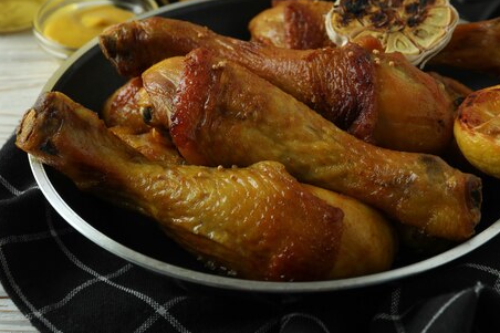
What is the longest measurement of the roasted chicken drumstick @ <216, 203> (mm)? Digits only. 144
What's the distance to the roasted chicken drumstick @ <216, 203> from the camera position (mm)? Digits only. 460
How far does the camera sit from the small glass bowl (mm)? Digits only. 660
